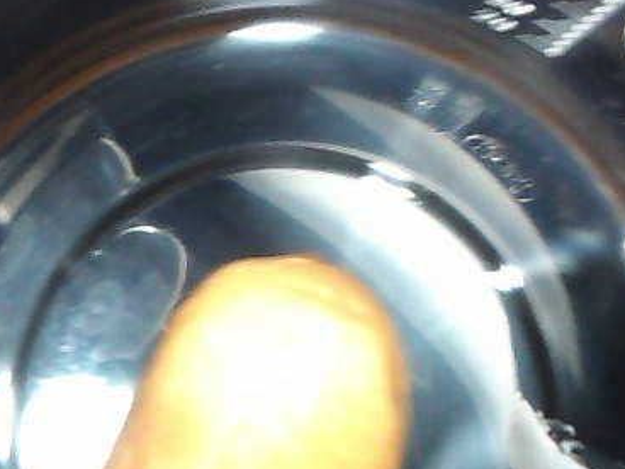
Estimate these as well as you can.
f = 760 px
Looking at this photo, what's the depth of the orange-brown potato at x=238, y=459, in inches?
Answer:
4.9 in
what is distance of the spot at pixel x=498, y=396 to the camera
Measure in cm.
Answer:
20.5 cm
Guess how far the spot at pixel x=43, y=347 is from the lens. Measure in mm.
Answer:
198 mm
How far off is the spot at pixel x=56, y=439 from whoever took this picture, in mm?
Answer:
193 mm
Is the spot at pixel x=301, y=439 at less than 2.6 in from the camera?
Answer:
No
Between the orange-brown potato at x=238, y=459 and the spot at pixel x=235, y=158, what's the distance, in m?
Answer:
0.102 m
